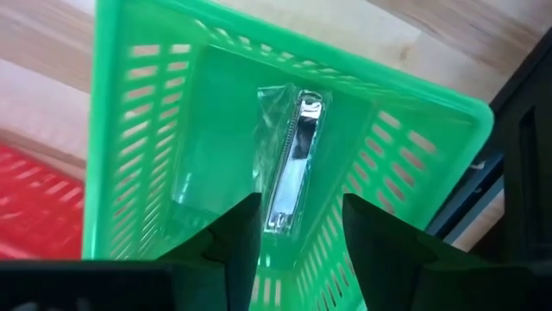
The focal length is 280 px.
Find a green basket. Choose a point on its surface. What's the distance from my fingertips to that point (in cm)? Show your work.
Where the fingertips would meet: at (303, 204), depth: about 10.9 cm
Green basket: at (285, 35), depth: about 7.1 cm
Forward = object depth - fingertip depth = 7.1 - 10.9 = -3.8 cm
Right of the fingertips: about -0.8 cm
Down from the fingertips: about -4.9 cm
Distance = sqrt(forward^2 + right^2 + down^2) = sqrt((-3.8)^2 + (-0.8)^2 + (-4.9)^2) = 6.3 cm
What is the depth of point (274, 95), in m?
0.130
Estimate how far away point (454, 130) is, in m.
0.084
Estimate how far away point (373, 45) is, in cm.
12.3
